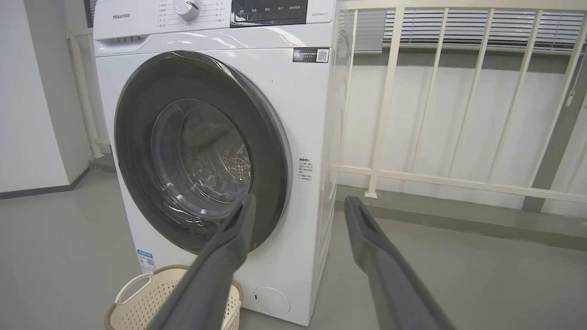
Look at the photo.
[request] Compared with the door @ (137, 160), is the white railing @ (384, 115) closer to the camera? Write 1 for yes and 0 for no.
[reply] 0
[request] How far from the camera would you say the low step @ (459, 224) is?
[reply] 102.9 cm.
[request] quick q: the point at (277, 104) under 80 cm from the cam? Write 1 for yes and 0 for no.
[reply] 1
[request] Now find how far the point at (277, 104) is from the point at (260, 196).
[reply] 18.6 cm.
